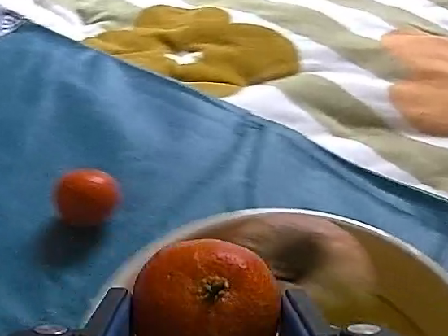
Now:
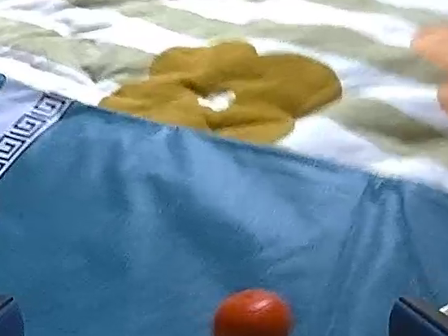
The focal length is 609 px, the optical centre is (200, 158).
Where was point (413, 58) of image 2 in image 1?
[379, 51]
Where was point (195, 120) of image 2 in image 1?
[160, 69]
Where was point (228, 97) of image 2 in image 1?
[196, 55]
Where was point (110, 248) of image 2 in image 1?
[11, 129]
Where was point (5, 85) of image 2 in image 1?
out of view
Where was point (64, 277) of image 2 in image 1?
out of view
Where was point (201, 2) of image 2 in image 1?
out of view
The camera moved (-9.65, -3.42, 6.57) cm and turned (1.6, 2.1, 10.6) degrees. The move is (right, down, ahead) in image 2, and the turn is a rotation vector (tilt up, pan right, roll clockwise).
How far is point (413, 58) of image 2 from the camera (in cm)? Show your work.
Same point in image 1: (379, 51)
Lens distortion: too large to triangulate
Estimated depth ≈ 78.9 cm
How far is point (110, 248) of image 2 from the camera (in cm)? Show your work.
Same point in image 1: (11, 129)
Lens distortion: too large to triangulate
Estimated depth ≈ 34.1 cm
